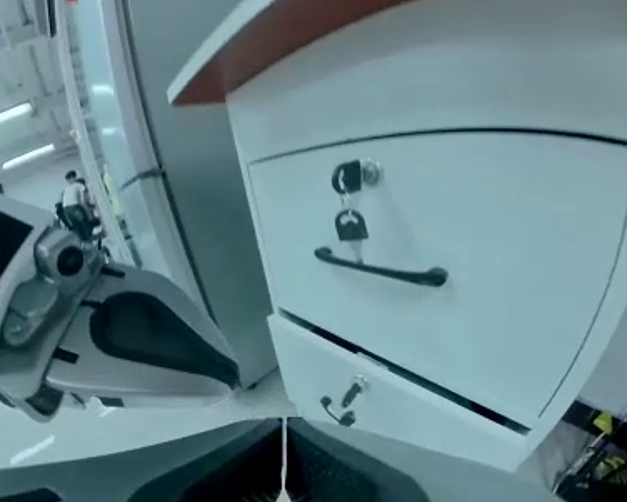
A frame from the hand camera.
> Distance of the surface at <119, 352> relative to the key seen at <351, 179> (mm)? Roughly is fine. Number only.
182
> Which is at a greater distance from the camera, the surface at <496, 210> or the key seen at <351, 179>?
key seen at <351, 179>
> What's the distance between the surface at <496, 210> and the surface at <207, 197> (mm)? Roughly is fine. Number only.
529
> What's the depth to the surface at <316, 220> (mm)? Roughly is fine. Number only.
237
